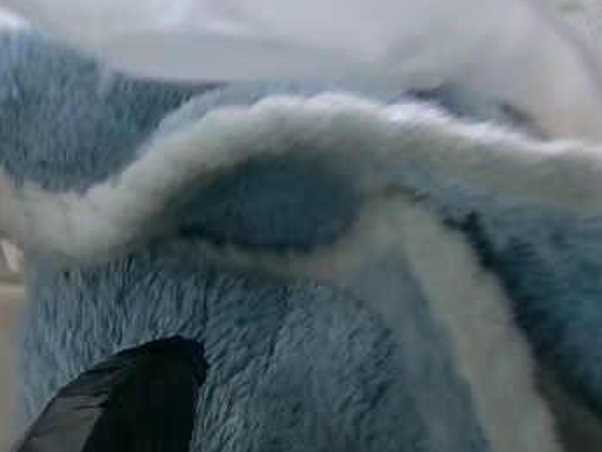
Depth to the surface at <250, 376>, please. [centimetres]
10.0 centimetres
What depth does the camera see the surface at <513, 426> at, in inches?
2.8 inches
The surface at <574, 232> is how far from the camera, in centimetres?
7.3 centimetres
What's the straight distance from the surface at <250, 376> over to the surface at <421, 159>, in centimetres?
4.3 centimetres
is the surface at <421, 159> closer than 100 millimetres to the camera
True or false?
True
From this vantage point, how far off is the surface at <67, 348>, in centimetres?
10.8 centimetres
